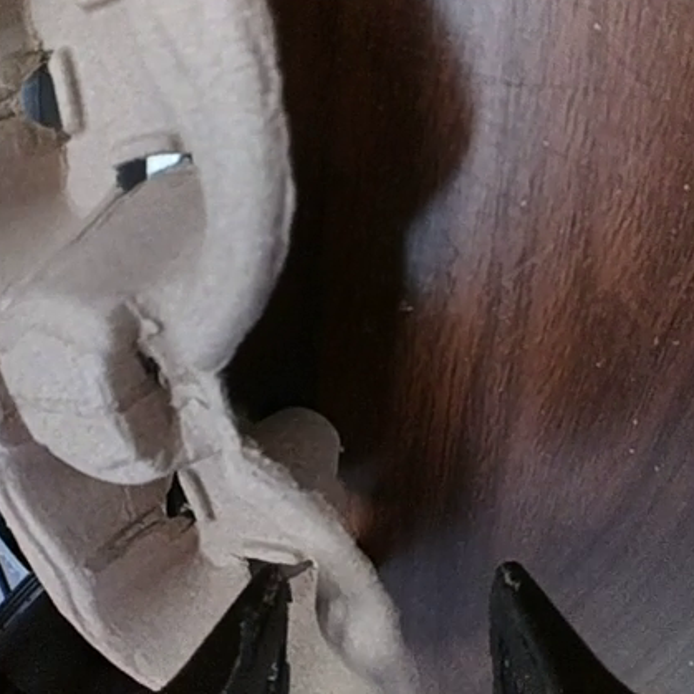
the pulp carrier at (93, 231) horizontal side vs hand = left
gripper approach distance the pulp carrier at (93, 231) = 1.2 in
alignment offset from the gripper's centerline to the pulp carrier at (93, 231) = 2.2 in left, 2.3 in up
